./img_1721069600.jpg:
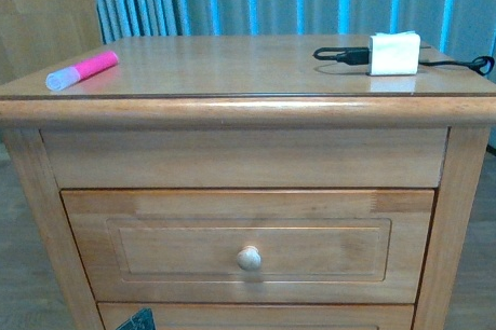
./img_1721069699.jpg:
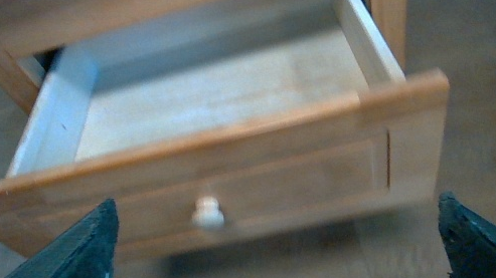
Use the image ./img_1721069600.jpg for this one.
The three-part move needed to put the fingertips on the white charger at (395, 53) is 9 centimeters right, 0 centimeters up and 37 centimeters forward.
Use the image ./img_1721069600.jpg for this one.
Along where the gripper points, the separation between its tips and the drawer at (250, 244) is 30 centimeters.
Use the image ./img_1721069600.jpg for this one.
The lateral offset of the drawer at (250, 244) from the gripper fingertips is 5 centimeters left.
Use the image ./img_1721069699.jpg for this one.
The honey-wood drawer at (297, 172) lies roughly 21 centimeters from the fingertips.
